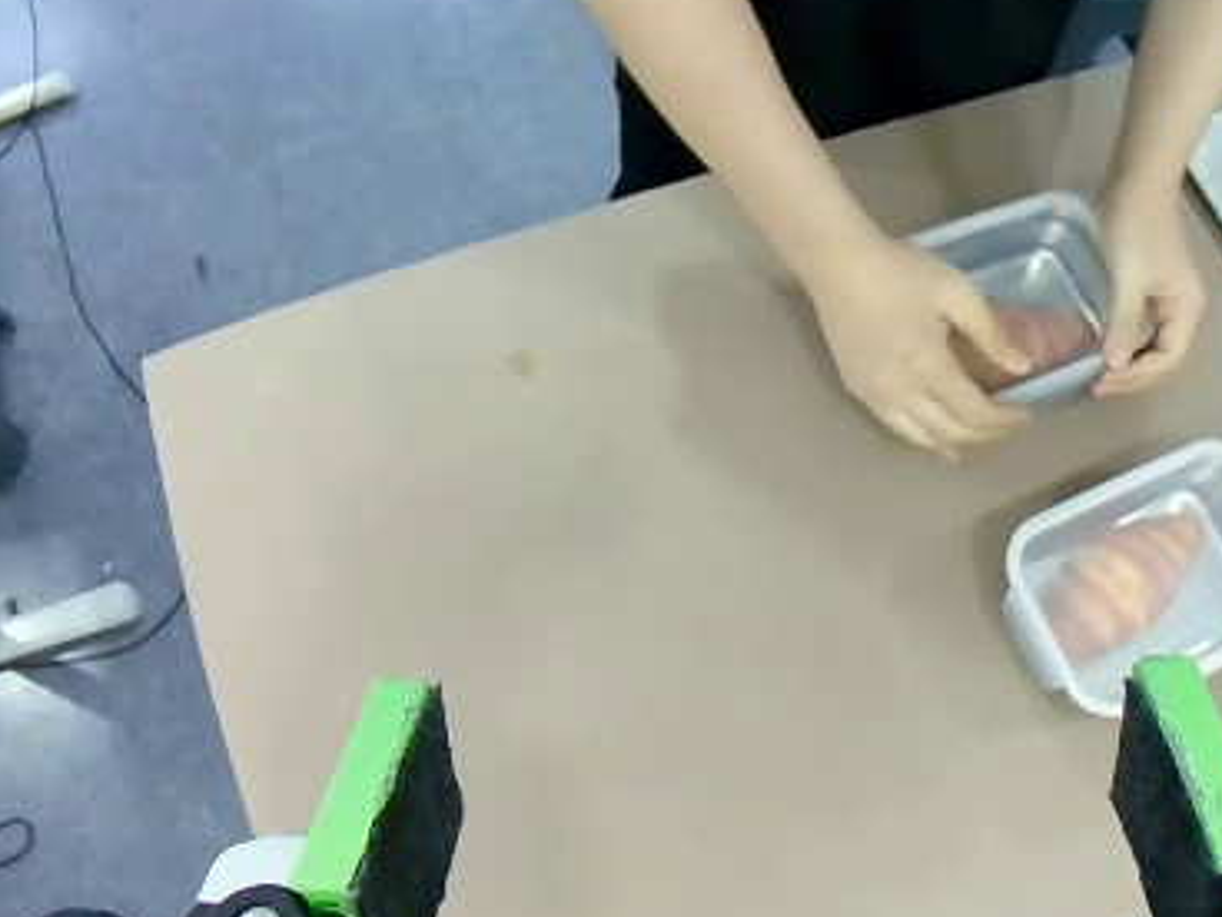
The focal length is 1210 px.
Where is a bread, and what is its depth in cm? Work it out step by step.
Position in the image: (1114, 589)
Edge pixels: (1103, 535), (1156, 623)
Size in the image = sqrt((1156 - 1103)^2 + (623 - 535)^2) = 103 px
Real size: about 6.8 cm
Depth = focal length * real size / size in the image = 1210 * 6.8 / 103 = 79.9 cm
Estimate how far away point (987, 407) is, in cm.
74.1
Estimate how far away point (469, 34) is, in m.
2.043
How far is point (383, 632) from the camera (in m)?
0.712
